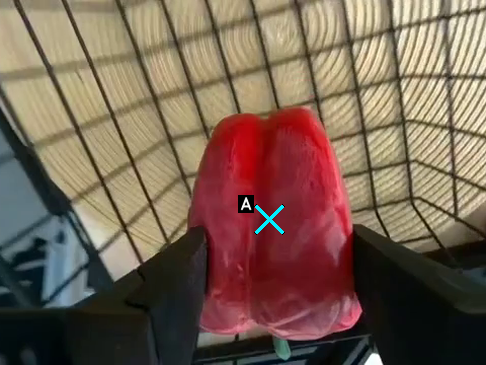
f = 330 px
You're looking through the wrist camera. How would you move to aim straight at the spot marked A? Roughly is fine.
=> It needs 5 millimeters to the left and 11 millimeters up.
